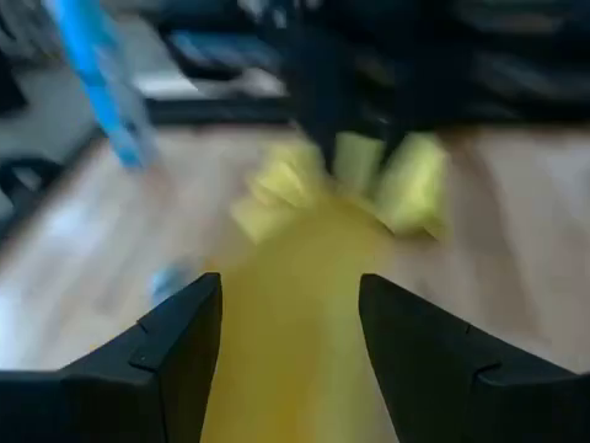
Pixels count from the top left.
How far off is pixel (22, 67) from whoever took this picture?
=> 344.2 centimetres.
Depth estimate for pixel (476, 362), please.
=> 6.4 centimetres.
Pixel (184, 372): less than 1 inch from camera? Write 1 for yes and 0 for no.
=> 0
